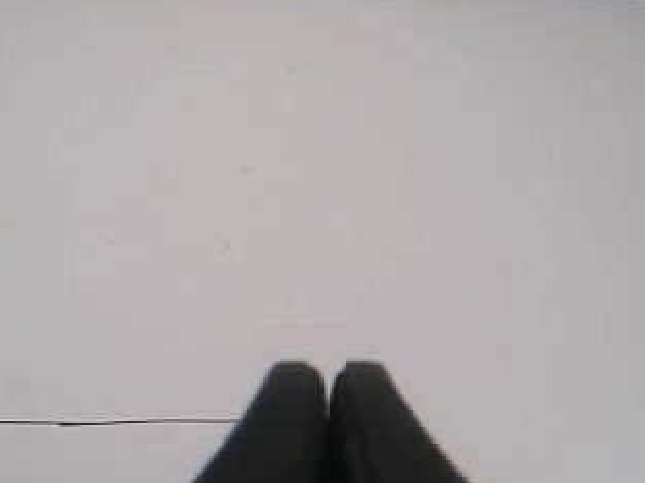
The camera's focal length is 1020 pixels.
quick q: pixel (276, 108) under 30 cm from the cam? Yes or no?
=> no
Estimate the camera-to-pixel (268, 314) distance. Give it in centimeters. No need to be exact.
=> 40
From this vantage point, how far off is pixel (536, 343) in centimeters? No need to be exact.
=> 40
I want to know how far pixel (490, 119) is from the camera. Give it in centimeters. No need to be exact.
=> 54
